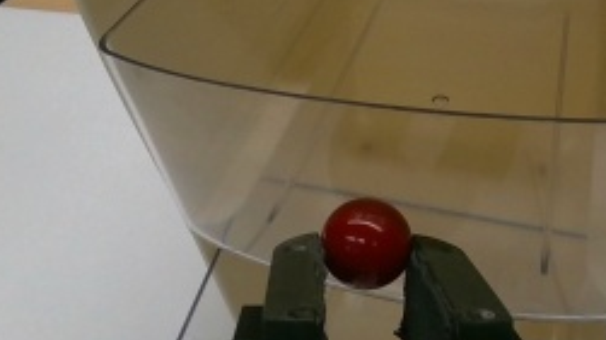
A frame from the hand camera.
Query: Judging by the image, how wide do you think the red ball is?
Result: The red ball is approximately 0.7 in in width.
